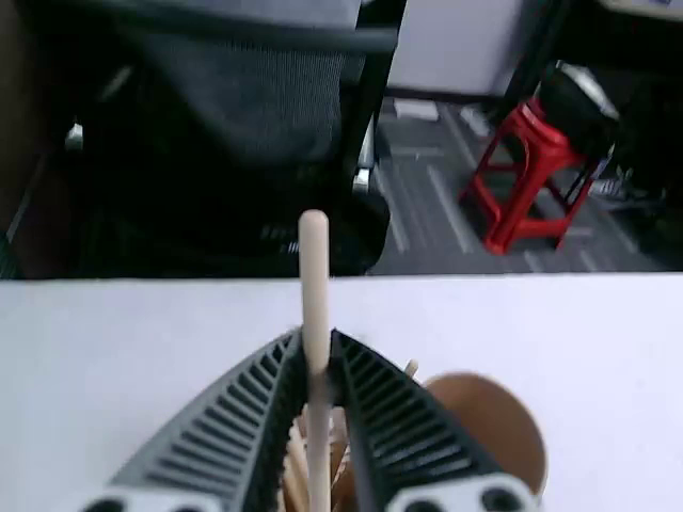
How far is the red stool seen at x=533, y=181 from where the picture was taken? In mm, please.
1691 mm

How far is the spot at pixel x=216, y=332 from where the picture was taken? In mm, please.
478 mm

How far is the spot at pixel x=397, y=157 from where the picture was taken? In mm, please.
2171 mm

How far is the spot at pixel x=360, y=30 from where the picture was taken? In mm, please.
547 mm

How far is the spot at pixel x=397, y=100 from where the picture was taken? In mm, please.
2527 mm

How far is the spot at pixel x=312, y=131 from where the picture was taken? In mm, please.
756 mm

